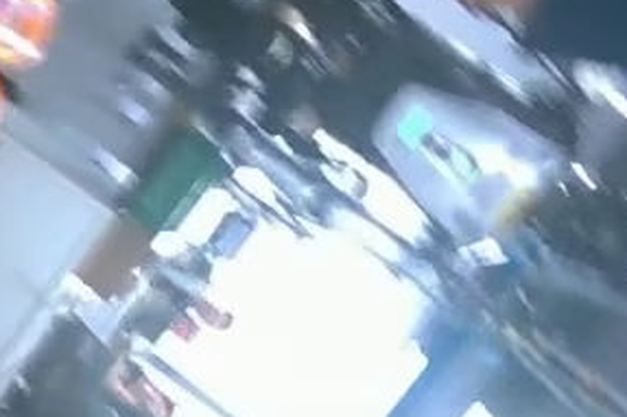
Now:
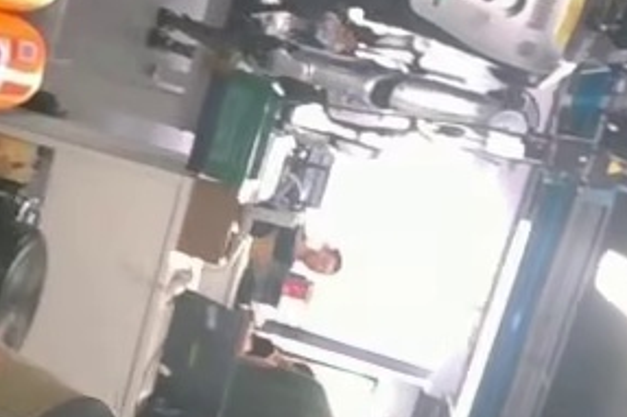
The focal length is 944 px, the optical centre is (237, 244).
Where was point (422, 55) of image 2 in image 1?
[368, 185]
